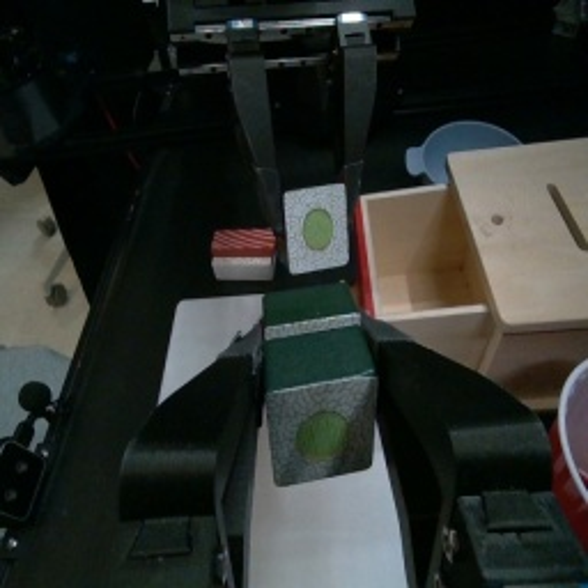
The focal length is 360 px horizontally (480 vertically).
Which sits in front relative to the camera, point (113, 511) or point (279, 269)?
point (113, 511)
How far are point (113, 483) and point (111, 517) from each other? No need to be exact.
about 0.02m
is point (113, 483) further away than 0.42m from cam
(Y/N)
N
